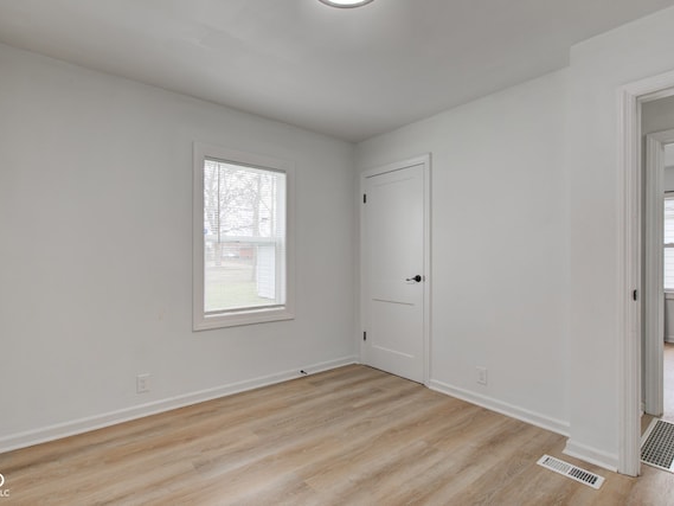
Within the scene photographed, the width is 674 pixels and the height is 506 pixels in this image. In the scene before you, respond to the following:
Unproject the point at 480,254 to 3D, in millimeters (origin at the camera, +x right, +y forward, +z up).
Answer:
(1220, 3157, -10)

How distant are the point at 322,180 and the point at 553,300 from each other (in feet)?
8.15

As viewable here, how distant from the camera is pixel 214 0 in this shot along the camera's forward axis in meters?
1.94

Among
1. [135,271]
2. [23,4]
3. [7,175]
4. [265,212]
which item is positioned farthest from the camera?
[265,212]

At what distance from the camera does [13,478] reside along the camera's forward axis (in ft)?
6.71

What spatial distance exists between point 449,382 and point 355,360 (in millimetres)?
1257

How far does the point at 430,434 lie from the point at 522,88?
2.67 meters

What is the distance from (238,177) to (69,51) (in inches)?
58.0

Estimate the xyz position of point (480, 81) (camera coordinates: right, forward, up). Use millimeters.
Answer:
(1096, 2837, 1314)

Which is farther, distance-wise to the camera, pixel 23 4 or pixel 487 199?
pixel 487 199

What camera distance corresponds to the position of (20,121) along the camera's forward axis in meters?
2.41

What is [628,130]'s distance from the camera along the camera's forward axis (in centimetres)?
214

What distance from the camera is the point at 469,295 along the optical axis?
128 inches

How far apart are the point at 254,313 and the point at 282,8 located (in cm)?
247

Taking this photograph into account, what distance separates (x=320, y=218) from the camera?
13.3 ft

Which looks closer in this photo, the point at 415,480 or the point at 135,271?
the point at 415,480

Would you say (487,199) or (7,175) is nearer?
(7,175)

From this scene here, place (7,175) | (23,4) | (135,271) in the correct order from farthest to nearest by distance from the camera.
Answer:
(135,271)
(7,175)
(23,4)

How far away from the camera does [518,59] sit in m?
2.53

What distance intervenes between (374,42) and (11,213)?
258cm

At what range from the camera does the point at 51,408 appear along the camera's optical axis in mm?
2492

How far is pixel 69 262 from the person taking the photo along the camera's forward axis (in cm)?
257

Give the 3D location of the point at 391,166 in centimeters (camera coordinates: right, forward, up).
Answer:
(58, 392, 92)
